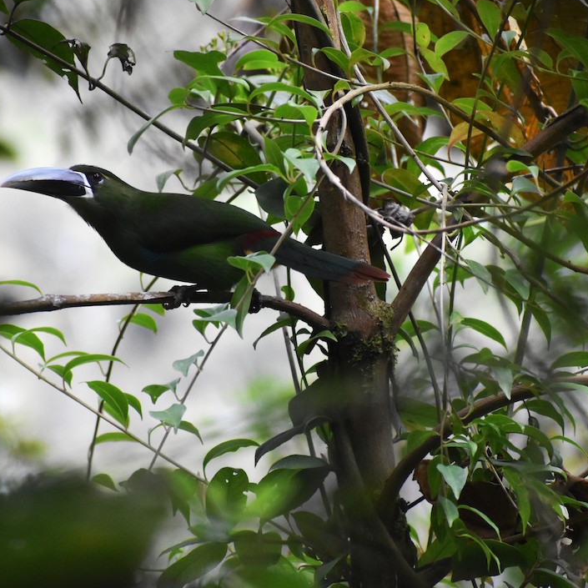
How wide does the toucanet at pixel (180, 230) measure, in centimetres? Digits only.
7.9
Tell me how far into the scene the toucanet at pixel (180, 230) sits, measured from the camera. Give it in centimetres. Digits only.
105.6
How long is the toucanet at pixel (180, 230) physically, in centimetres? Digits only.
37.1
